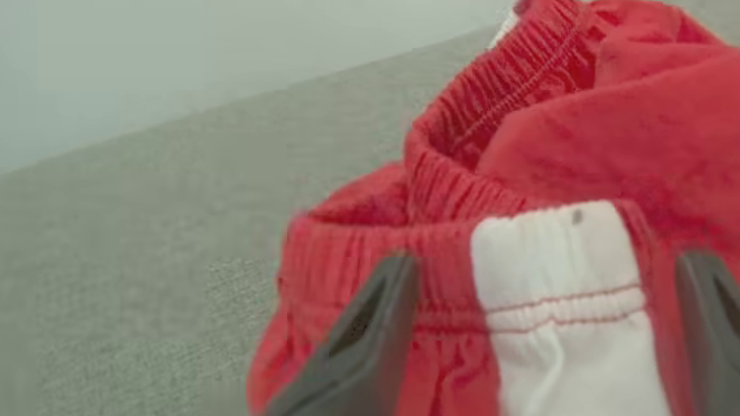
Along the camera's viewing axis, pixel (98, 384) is 186 millimetres out.
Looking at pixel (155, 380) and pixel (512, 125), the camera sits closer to pixel (512, 125).
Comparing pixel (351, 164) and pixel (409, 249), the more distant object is pixel (351, 164).
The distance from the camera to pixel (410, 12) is 511 millimetres.
